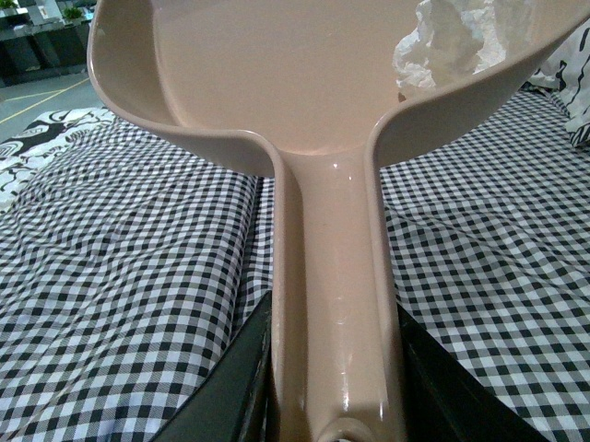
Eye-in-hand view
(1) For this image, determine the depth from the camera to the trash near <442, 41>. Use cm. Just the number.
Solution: 15.1
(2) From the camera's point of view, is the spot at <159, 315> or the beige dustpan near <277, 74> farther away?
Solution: spot at <159, 315>
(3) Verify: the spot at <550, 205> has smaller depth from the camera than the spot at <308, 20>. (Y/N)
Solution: N
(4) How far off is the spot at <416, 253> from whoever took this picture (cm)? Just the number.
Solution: 53.1
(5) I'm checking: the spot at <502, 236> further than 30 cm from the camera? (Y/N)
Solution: Y
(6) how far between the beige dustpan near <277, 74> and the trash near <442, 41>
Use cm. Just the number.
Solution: 8.1
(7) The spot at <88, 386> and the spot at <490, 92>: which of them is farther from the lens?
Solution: spot at <88, 386>
